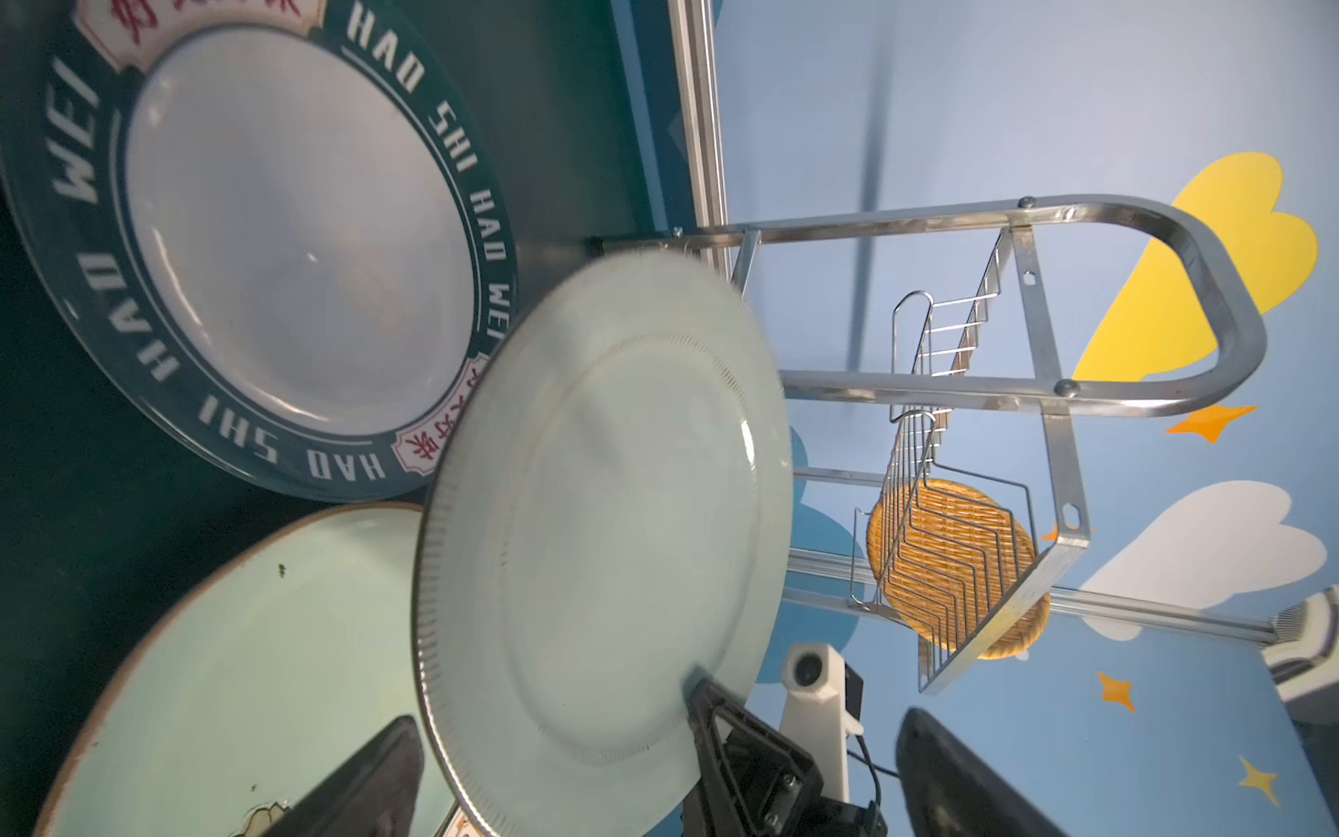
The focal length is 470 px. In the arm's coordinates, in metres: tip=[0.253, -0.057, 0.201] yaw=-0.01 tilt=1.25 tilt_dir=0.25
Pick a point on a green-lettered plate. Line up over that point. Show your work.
Green-lettered plate: at (276, 216)
Where the gripper would land: (429, 652)
Error right in the image ≈ 0.055 m (measured in the arm's xy plane; from this camera angle, the point appears left of the landing spot)
Error up in the image ≈ 0.112 m
Image right, in the arm's axes = (cos(yaw), sin(yaw)) = (cos(-0.01), sin(-0.01)) = (1.000, -0.010)
Image up, in the arm's axes = (-sin(yaw), cos(yaw)) = (0.010, 1.000)
Move = error right × image right + error up × image up = 0.055 × (1.000, -0.010) + 0.112 × (0.010, 1.000) = (0.056, 0.111) m
Goal = tip + move = (0.253, -0.057) + (0.056, 0.111) = (0.309, 0.054) m
Distance to move = √(0.056² + 0.111²) = 0.124 m
Lined up before moving (within 0.02 m)? 0.124 ≥ 0.02, so no
